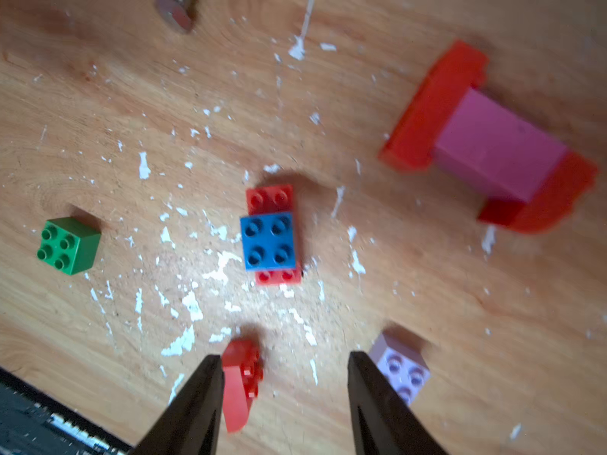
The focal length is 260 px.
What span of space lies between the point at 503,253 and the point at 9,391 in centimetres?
44.8

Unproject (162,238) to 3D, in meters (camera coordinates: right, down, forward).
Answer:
(-0.113, 0.008, 0.198)

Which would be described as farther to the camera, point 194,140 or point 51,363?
point 51,363

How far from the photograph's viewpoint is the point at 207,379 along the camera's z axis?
0.266ft

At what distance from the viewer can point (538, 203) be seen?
0.487ft

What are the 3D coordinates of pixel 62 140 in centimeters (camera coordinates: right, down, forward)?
(-19.5, -6.6, 19.1)

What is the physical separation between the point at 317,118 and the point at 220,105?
0.233 ft

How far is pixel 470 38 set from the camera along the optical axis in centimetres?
16.7

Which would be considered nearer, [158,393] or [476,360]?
[476,360]

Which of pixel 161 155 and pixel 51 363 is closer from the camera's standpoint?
pixel 161 155

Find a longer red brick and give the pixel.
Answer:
(270, 196)

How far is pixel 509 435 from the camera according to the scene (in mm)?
203

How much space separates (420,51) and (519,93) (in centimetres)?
6.7

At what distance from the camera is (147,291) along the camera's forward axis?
0.672 feet

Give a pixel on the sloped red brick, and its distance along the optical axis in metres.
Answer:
(241, 377), 0.176 metres

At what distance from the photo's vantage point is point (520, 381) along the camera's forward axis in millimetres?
197

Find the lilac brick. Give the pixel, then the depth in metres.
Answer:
[400, 366], 0.178 metres

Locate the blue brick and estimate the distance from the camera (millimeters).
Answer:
[270, 241], 153 millimeters

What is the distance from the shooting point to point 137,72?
0.18 m

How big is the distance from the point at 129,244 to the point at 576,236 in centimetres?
32.2

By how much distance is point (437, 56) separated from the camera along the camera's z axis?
0.17 metres
